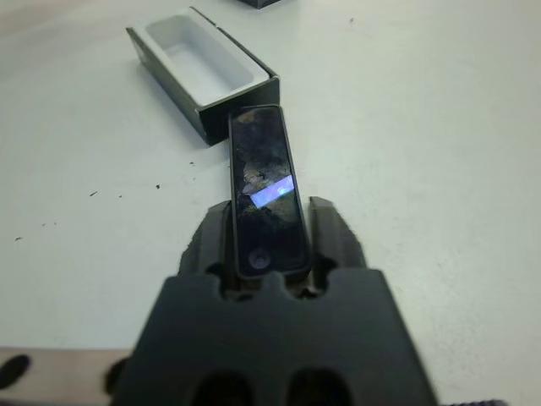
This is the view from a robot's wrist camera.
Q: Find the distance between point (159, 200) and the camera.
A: The depth is 119 millimeters.
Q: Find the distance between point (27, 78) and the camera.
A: The depth is 173 millimeters.
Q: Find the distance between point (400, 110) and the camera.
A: The depth is 151 millimeters.
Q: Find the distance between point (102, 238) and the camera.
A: The depth is 109 millimeters.
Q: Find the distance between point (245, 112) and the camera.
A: The depth is 129 millimeters.
